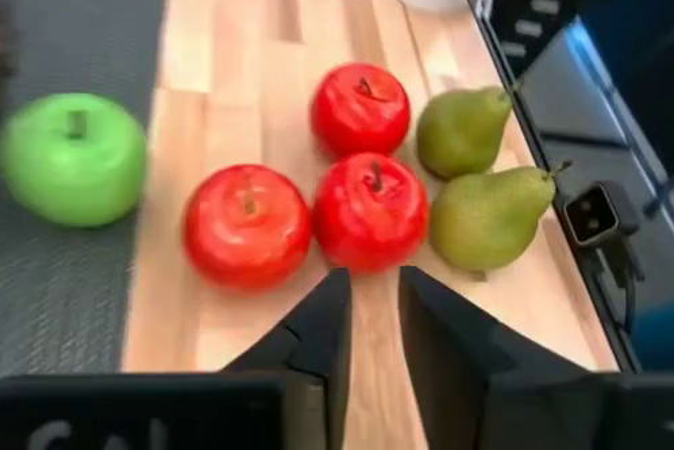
In the wrist view, how should the gripper be shifted to sit in line with the stem at pixel (79, 114), in inches?
left 6.3 inches; up 0.9 inches
In the wrist view, how should the gripper be shifted to sit in line with the green apple at pixel (73, 141), in inches?
left 6.2 inches; up 0.4 inches
Up-down offset from the TCP line to the red apple at pixel (361, 104), per the wrist camera, in inches?
up 0.8 inches
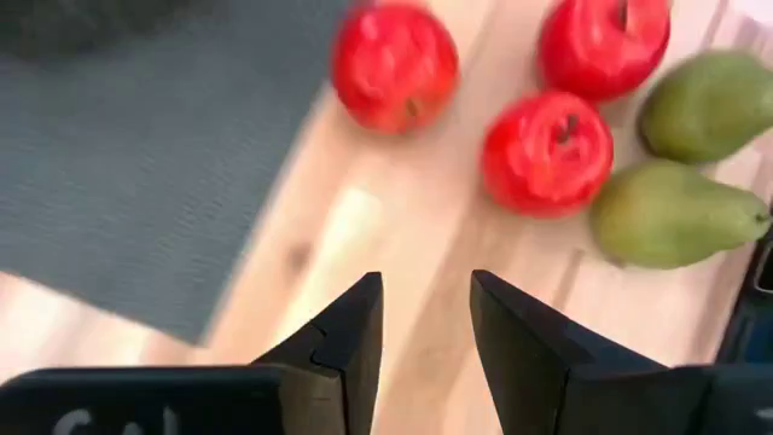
In the wrist view, how should the gripper be shifted to sit in line with the red apple at pixel (605, 35), in inches?
right 4.7 inches; up 3.2 inches
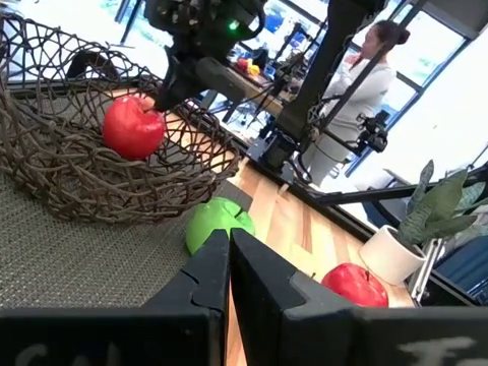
In the wrist view, how should the gripper be shifted to sit in line with the red apple at pixel (349, 280), in inches?
right 7.0 inches; down 7.6 inches
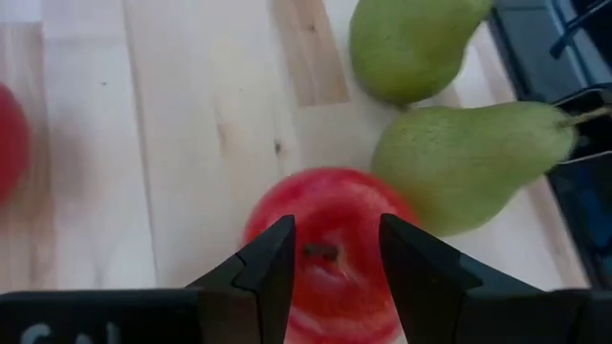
In the wrist view, how should the gripper be shifted to sit in line with the stem at pixel (316, 249), in inches?
left 0.3 inches; down 0.4 inches
